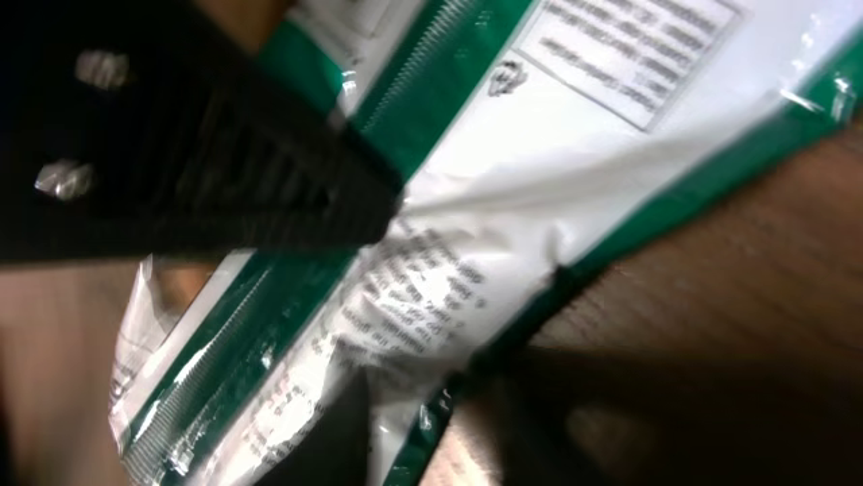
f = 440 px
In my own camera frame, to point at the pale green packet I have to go up.
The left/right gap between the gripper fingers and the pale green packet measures 1.5 in to the right.
